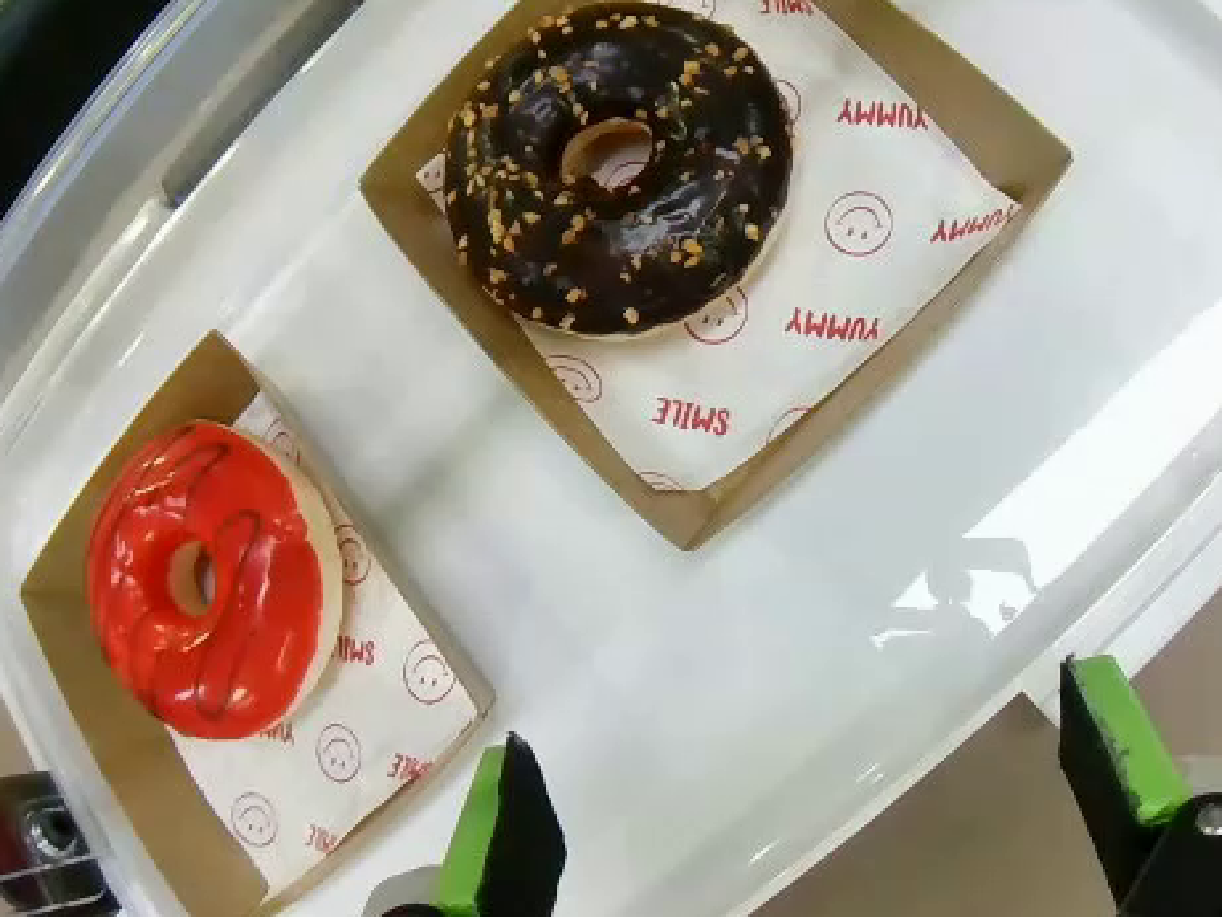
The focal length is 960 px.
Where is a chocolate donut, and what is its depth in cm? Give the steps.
Pixel: (584, 258)
Edges: (446, 166), (788, 166)
Apparent span = 788 - 446 = 342 px
Real span ~ 9.1 cm
Distance from the camera = focal length * real span / apparent span = 960 * 9.1 / 342 = 25.5 cm
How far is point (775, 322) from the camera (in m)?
0.251
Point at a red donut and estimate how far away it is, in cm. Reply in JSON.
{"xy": [202, 499], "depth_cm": 23.6}
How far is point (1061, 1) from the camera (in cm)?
25.0
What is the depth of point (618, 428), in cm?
25.3
